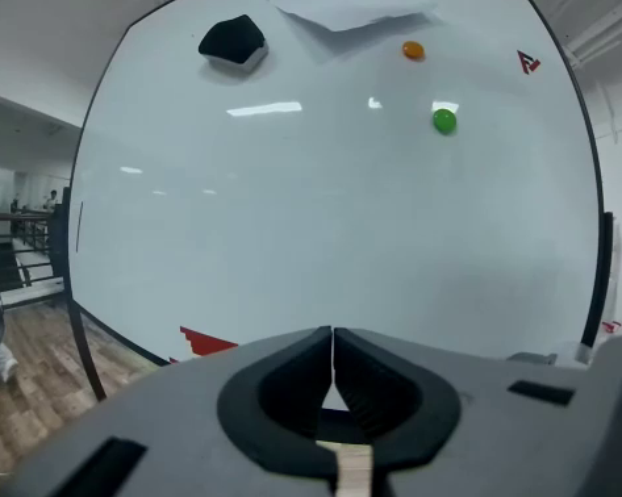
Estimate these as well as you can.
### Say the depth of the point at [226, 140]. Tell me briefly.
Approximately 24.0 centimetres.

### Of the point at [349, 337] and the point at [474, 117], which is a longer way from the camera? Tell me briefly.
Probably the point at [474, 117].

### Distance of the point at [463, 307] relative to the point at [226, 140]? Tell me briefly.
About 37.4 centimetres.

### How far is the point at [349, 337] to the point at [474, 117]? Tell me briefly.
Roughly 29.2 centimetres.

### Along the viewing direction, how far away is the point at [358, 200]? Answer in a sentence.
It's roughly 21.3 centimetres from the lens.

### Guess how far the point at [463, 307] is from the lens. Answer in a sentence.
It's 19.8 centimetres away.

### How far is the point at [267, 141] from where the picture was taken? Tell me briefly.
22.8 centimetres, roughly.

